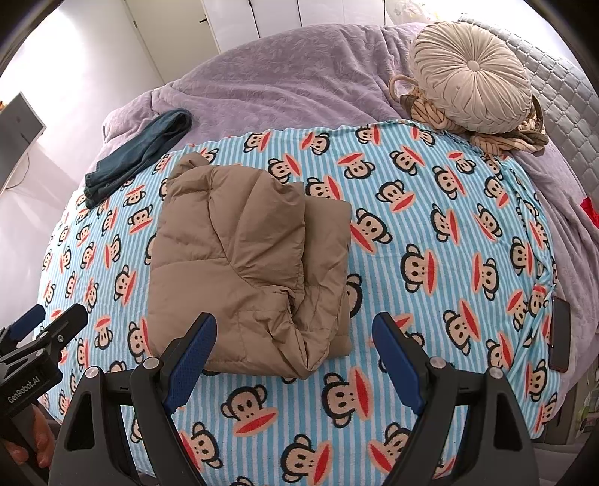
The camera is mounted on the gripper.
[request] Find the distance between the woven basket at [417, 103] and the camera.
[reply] 44.1 cm
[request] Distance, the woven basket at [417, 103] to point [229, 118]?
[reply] 54.3 cm
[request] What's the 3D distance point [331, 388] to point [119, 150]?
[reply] 93.6 cm
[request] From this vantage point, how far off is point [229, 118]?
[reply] 59.5 cm
